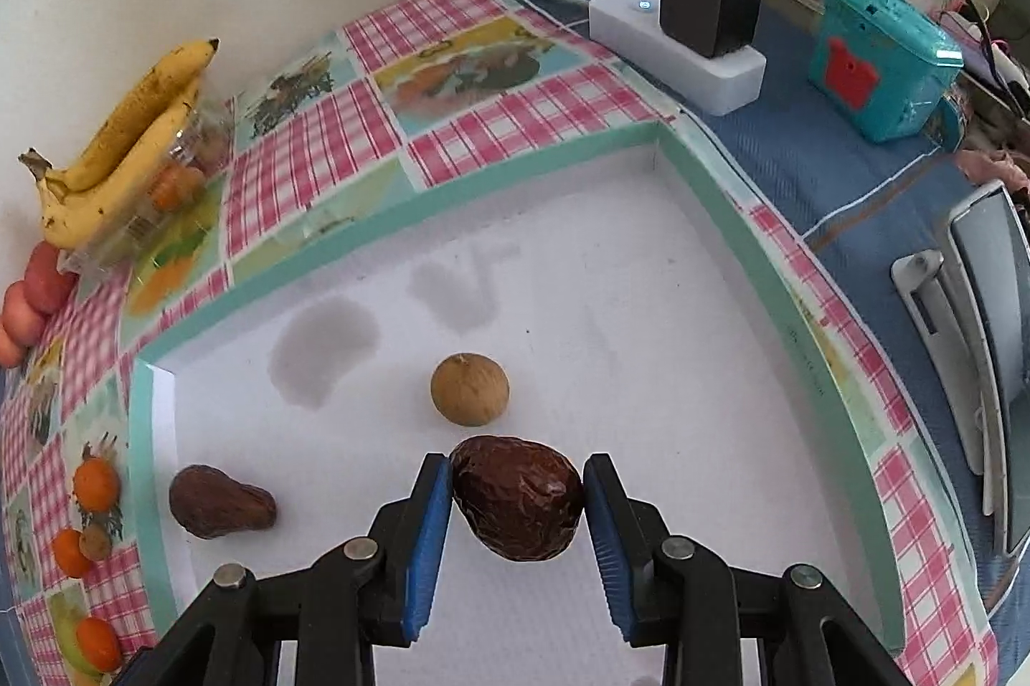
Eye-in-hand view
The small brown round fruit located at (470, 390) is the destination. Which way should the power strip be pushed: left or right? left
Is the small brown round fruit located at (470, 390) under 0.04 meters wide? yes
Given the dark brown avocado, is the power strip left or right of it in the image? right
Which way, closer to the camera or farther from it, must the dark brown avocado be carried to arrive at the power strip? farther
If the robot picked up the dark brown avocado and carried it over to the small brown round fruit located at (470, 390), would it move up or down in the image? up
